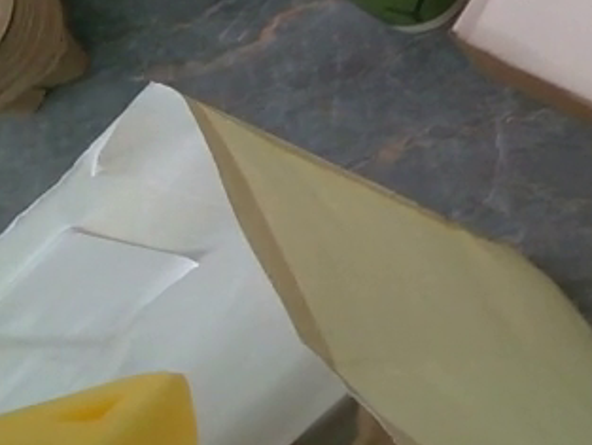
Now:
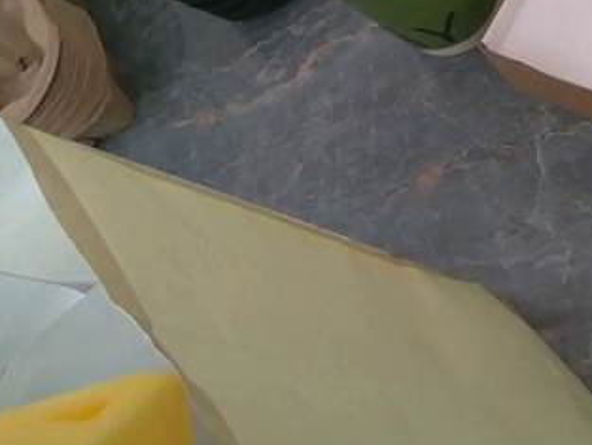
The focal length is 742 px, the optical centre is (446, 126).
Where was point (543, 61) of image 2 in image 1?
[511, 53]
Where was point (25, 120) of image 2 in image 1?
out of view
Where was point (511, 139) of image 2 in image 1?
[472, 120]
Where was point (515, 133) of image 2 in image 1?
[476, 115]
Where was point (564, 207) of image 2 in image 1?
[520, 190]
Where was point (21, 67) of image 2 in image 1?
out of view
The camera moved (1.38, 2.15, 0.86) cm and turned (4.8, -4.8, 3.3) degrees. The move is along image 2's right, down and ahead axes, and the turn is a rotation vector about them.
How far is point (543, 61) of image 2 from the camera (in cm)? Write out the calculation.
Same point in image 1: (511, 53)
Lens distortion: small
With the camera's turn undone = (511, 53) rotated by (-4.8, 4.8, -3.3) degrees = (571, 110)
Disparity in y = 110 - 61 = 49 px
Pixels from centre = 110 - 126 = -16 px
Depth = (focal length * move down - pixels from centre * move ahead) / disparity = (742 * 2.15 - (-16) * 0.86) / 49 = (1595.3 - (-13.76)) / 49 = 1609.06 / 49 = 32.8 cm
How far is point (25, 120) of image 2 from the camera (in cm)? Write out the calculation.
Same point in image 1: out of view, so can't triangulate
Estimated depth ≈ 41.1 cm
